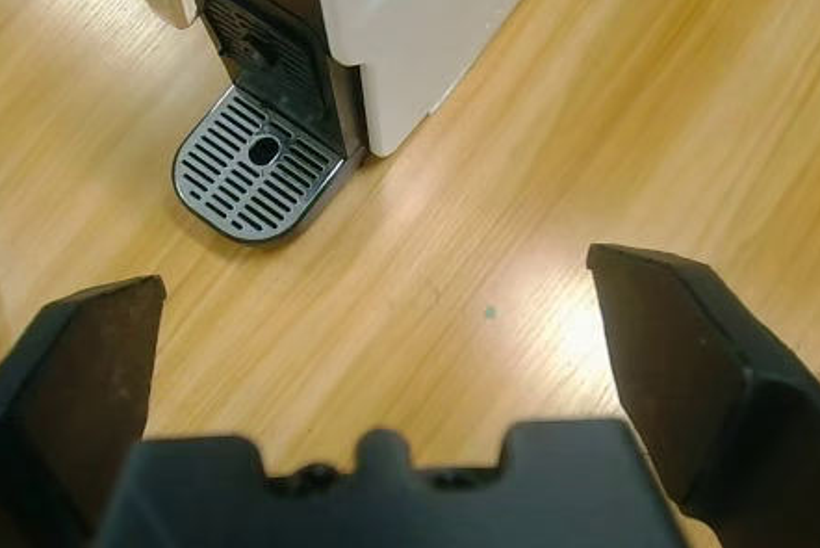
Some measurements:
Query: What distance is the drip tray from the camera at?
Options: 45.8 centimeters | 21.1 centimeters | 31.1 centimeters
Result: 31.1 centimeters
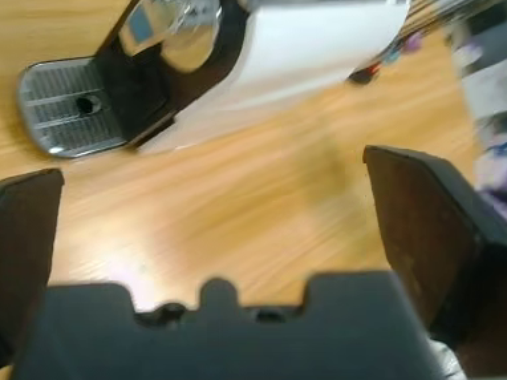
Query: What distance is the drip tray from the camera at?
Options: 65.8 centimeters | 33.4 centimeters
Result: 33.4 centimeters
